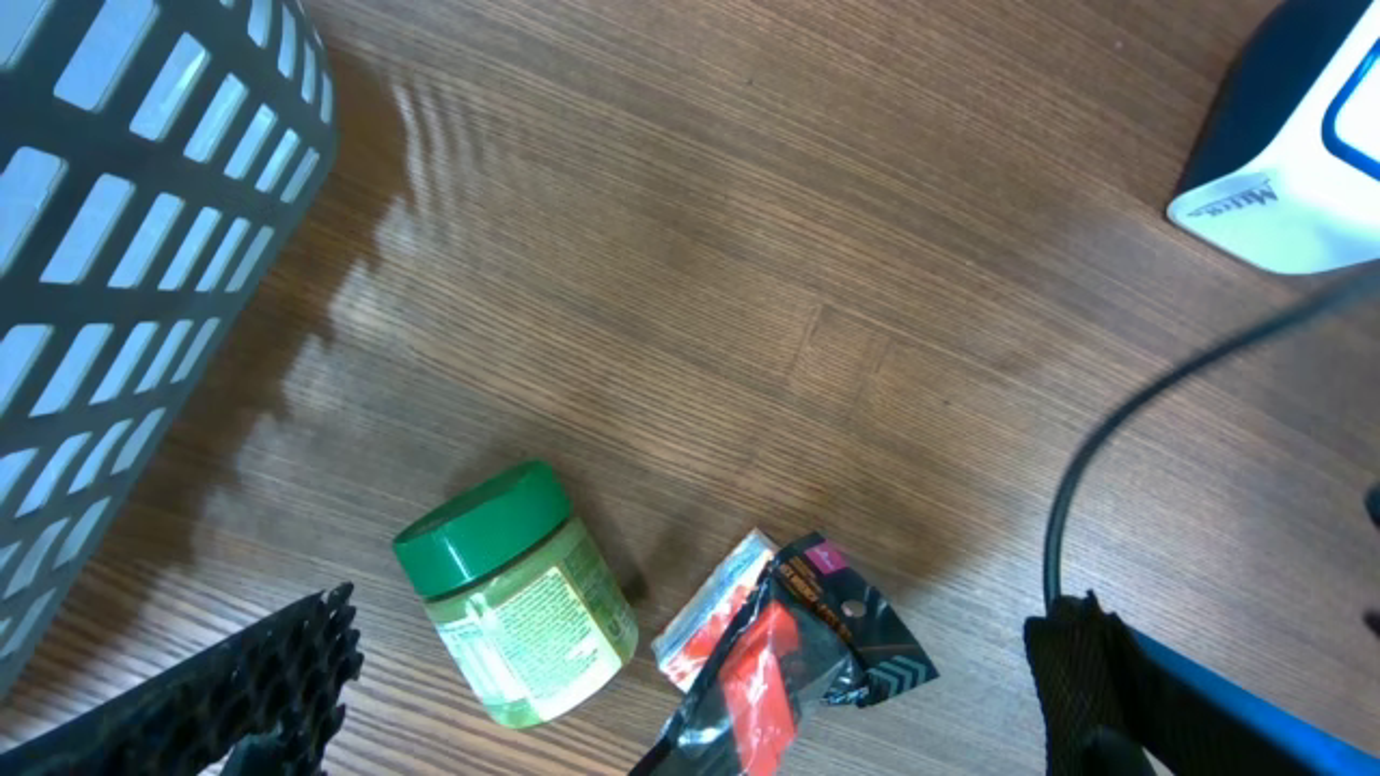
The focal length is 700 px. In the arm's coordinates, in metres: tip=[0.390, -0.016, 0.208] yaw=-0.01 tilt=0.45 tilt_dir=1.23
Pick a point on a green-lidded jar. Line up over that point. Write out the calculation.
Green-lidded jar: pixel (501, 559)
Where the gripper would land: (612, 447)
Error right in the picture ≈ -0.042 m
Error up in the picture ≈ -0.031 m
Picture right, in the arm's axes = (cos(yaw), sin(yaw)) = (cos(-0.01), sin(-0.01)) = (1.000, -0.010)
Picture up, in the arm's axes = (-sin(yaw), cos(yaw)) = (0.010, 1.000)
Move = error right × picture right + error up × picture up = -0.042 × (1.000, -0.010) + (-0.031) × (0.010, 1.000) = (-0.042, -0.031) m
Goal = tip + move = (0.390, -0.016) + (-0.042, -0.031) = (0.348, -0.047) m
Length of the move = √((-0.042)² + (-0.031)²) = 0.052 m
Lined up already (within 0.02 m)? 0.052 ≥ 0.02, so no
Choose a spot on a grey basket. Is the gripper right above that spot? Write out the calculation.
Grey basket: pixel (169, 121)
Where the gripper would land: (612, 447)
Error right in the picture ≈ -0.107 m
Error up in the picture ≈ 0.090 m
Picture right, in the arm's axes = (cos(yaw), sin(yaw)) = (cos(-0.01), sin(-0.01)) = (1.000, -0.010)
Picture up, in the arm's axes = (-sin(yaw), cos(yaw)) = (0.010, 1.000)
Move = error right × picture right + error up × picture up = -0.107 × (1.000, -0.010) + 0.090 × (0.010, 1.000) = (-0.106, 0.091) m
Goal = tip + move = (0.390, -0.016) + (-0.106, 0.091) = (0.284, 0.075) m
Length of the move = √((-0.106)² + 0.091²) = 0.140 m
Lined up (within 0.02 m)? 0.140 ≥ 0.02, so no
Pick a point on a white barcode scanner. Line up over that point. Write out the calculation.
White barcode scanner: pixel (1277, 201)
Where the gripper would land: (612, 447)
Error right in the picture ≈ 0.286 m
Error up in the picture ≈ 0.112 m
Picture right, in the arm's axes = (cos(yaw), sin(yaw)) = (cos(-0.01), sin(-0.01)) = (1.000, -0.010)
Picture up, in the arm's axes = (-sin(yaw), cos(yaw)) = (0.010, 1.000)
Move = error right × picture right + error up × picture up = 0.286 × (1.000, -0.010) + 0.112 × (0.010, 1.000) = (0.287, 0.109) m
Goal = tip + move = (0.390, -0.016) + (0.287, 0.109) = (0.677, 0.093) m
Length of the move = √(0.287² + 0.109²) = 0.307 m
Lined up already (within 0.02 m)? 0.307 ≥ 0.02, so no
